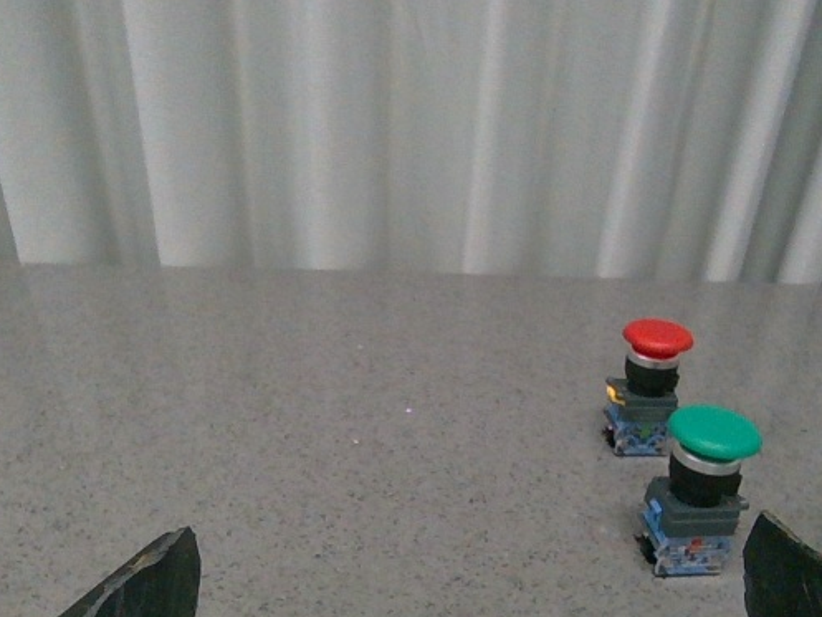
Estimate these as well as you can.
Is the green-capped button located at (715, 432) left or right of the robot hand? right
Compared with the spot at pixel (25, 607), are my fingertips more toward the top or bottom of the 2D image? top
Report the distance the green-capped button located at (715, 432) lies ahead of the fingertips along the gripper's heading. roughly 15.5 cm
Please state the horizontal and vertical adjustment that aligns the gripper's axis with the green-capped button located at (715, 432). right 12.3 cm; down 8.1 cm
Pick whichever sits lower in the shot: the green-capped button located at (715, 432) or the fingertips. the fingertips
